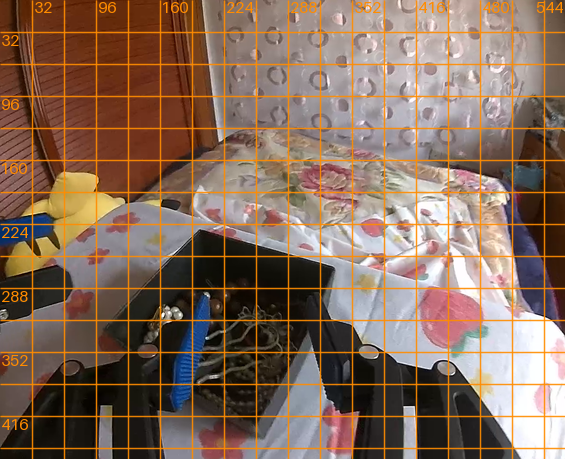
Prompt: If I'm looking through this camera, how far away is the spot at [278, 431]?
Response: The depth is 15 cm.

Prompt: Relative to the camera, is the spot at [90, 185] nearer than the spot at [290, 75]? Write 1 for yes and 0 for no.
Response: 1

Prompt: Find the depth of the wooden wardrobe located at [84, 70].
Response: It's roughly 58 cm from the lens.

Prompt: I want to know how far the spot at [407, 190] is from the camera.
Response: That's 92 cm.

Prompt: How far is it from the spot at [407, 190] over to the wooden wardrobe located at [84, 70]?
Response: Somewhere around 121 cm.

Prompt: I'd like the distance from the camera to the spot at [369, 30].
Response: Roughly 134 cm.

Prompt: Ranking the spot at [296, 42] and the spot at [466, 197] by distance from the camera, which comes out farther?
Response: The spot at [296, 42] is more distant.

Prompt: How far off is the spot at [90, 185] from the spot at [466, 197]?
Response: Around 126 cm, point to point.

